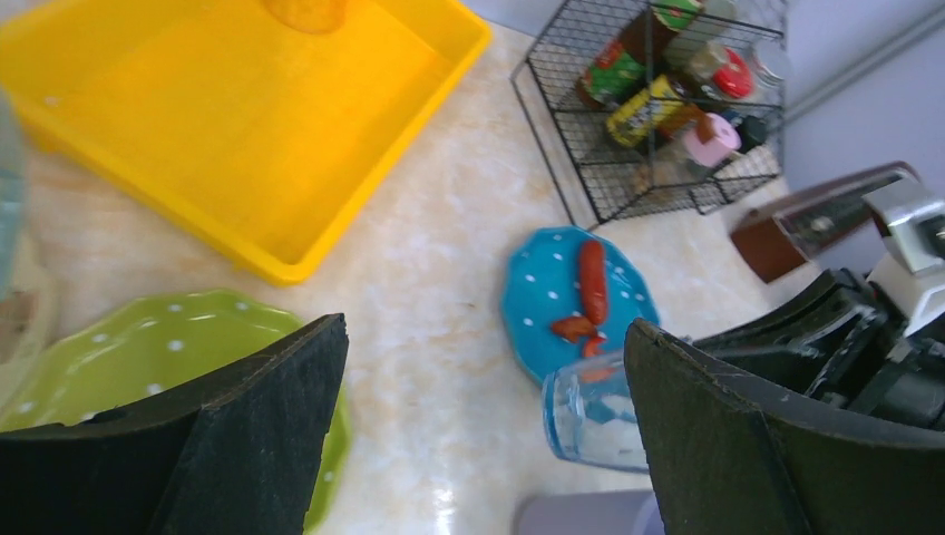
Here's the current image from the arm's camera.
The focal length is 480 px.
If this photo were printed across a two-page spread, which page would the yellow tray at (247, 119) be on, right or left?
Left
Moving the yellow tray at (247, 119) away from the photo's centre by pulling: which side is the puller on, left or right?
Left
